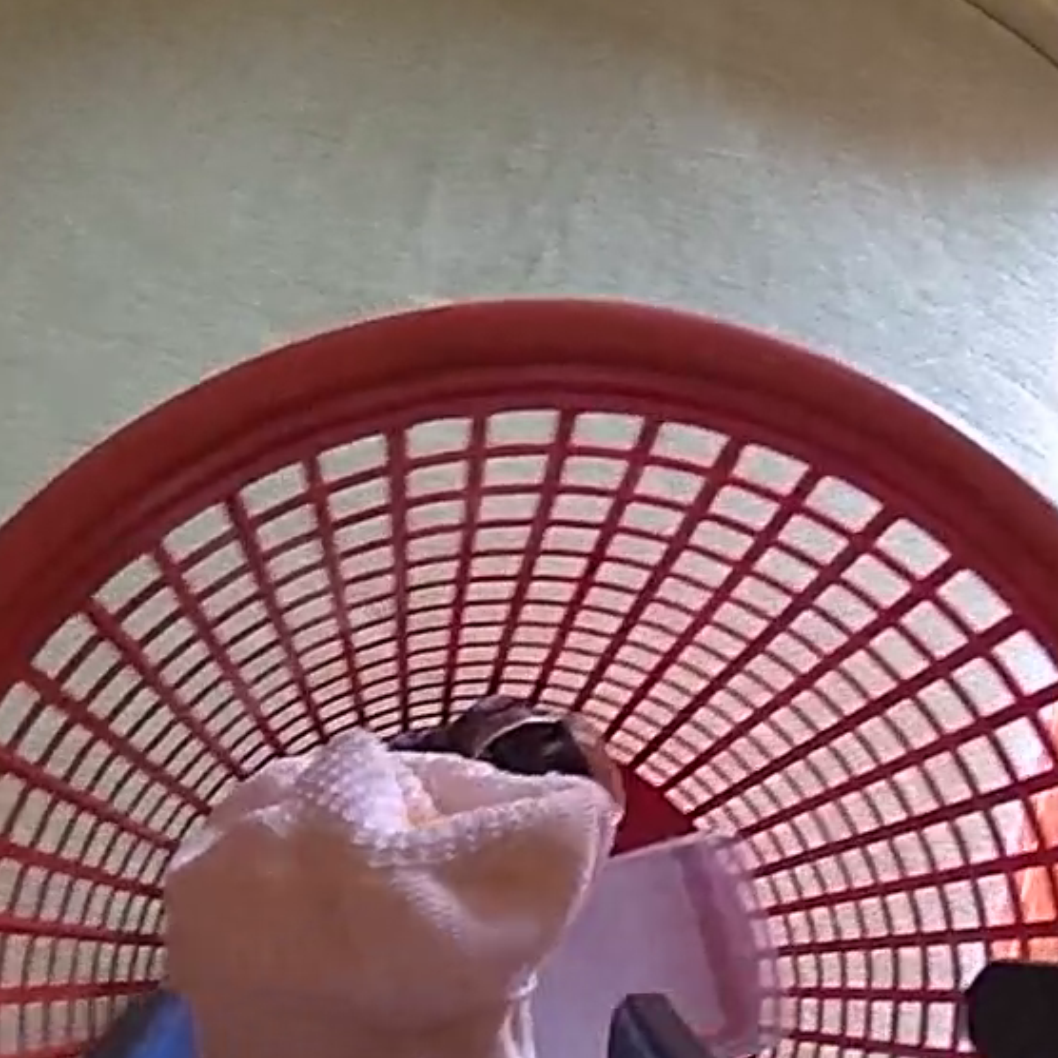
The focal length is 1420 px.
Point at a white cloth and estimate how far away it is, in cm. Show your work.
Position in the image: (364, 910)
Opposite edges: (168, 895), (538, 968)
Size in pixels = √((538 - 168)² + (968 - 895)²) = 377 px
Actual size ≈ 6.9 cm
Distance = focal length × actual size / size in pixels = 1420 × 6.9 / 377 = 26.0 cm
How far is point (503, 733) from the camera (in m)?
0.298
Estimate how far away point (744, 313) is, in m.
0.487
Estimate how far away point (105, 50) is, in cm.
51.4
